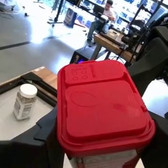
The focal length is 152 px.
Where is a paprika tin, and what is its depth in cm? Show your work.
Position in the image: (102, 109)
Edge pixels: (57, 113), (149, 113)
Apparent span = 149 - 57 = 92 px
Actual span ≈ 4.6 cm
Depth = focal length * actual span / apparent span = 152 * 4.6 / 92 = 7.6 cm
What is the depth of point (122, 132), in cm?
6.7
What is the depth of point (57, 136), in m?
0.069
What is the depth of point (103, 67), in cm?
9.9
